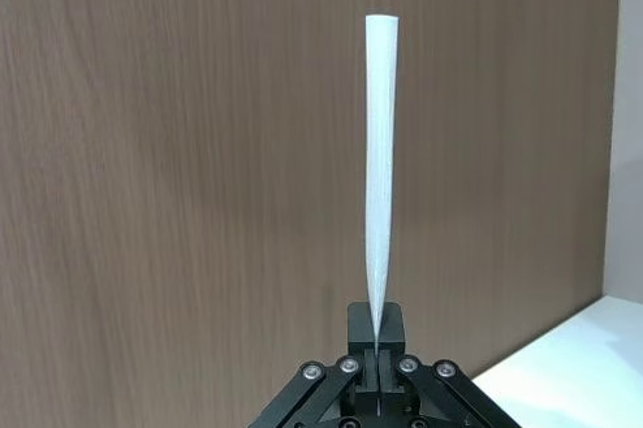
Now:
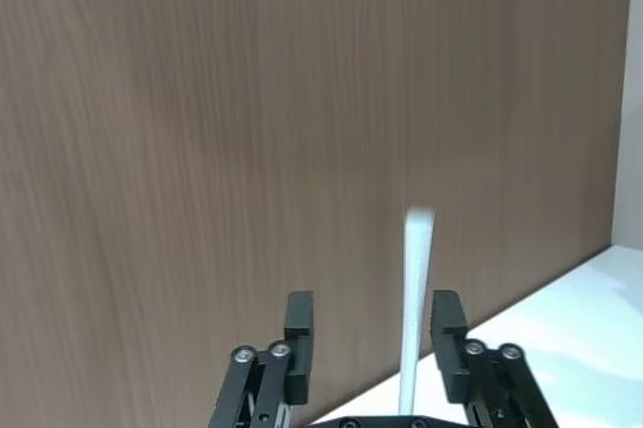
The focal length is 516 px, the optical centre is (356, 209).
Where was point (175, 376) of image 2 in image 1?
out of view
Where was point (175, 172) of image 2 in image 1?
[174, 231]
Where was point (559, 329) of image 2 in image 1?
[552, 383]
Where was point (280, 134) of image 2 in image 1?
[278, 193]
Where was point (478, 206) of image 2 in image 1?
[471, 259]
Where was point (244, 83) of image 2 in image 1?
[244, 145]
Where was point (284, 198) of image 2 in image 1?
[280, 255]
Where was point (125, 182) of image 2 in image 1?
[124, 242]
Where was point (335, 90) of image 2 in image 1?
[333, 149]
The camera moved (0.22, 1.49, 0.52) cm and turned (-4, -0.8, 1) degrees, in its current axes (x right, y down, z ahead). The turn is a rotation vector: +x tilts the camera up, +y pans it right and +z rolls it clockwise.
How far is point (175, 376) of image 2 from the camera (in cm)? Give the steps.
In image 1: out of view, so can't triangulate
Depth by eye ≈ 31.8 cm
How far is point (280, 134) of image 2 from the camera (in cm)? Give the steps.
In image 1: (278, 193)
Lens distortion: small
With the camera's turn undone = (278, 193) rotated by (4, 0.8, -1) degrees = (284, 158)
Disparity in y = 158 − 134 = 24 px
Pixels from centre = 158 − 209 = -51 px
Depth = (focal length × move down − pixels from centre × move ahead) / disparity = (516 × 1.49 − (-51) × 0.52) / 24 = (768.84 − (-26.52)) / 24 = 795.36 / 24 = 33.1 cm
